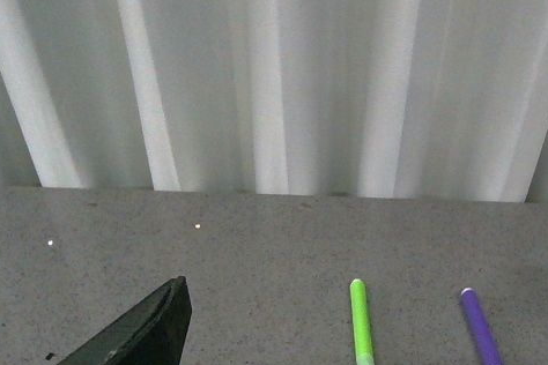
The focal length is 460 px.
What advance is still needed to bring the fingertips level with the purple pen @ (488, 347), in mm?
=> roughly 219 millimeters
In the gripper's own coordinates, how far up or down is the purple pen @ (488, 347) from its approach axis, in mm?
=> down: 256 millimeters
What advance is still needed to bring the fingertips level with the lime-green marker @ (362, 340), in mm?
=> roughly 223 millimeters
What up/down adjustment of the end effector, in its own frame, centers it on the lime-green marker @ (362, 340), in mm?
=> down: 251 millimeters
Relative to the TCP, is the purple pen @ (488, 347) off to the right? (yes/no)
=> yes
